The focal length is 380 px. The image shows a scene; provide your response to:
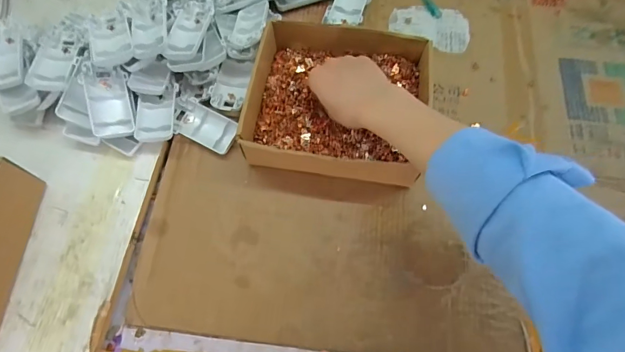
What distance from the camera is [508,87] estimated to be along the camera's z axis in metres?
0.511

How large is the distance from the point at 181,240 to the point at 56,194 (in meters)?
0.167

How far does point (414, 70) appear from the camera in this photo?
1.594 feet

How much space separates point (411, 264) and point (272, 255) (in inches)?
6.28

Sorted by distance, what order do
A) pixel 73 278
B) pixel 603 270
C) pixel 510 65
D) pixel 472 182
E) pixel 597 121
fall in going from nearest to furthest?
1. pixel 603 270
2. pixel 472 182
3. pixel 73 278
4. pixel 597 121
5. pixel 510 65

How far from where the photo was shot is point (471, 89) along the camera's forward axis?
20.07 inches

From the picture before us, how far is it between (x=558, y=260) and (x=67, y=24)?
62.9 cm

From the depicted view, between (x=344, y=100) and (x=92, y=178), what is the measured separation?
322mm

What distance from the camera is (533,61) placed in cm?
52.6

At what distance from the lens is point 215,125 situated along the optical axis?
19.20 inches

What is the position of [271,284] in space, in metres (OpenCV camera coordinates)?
(-0.047, 0.123, 0.430)

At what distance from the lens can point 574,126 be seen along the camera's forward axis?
1.573ft

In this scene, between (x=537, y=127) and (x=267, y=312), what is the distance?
40.4 centimetres

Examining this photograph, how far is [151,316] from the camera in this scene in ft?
1.369

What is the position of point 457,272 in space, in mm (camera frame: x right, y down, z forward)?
(160, 107, 420)

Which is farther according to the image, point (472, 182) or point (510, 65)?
point (510, 65)

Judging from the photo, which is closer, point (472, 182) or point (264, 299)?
point (472, 182)

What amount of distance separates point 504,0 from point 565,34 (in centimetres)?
10.0

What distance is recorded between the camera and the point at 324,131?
473 mm

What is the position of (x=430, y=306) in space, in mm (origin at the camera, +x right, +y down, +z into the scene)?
(128, 141, 410)

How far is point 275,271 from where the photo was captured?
1.428 feet

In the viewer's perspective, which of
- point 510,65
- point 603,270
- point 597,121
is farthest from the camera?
point 510,65

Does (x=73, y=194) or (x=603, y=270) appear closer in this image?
(x=603, y=270)
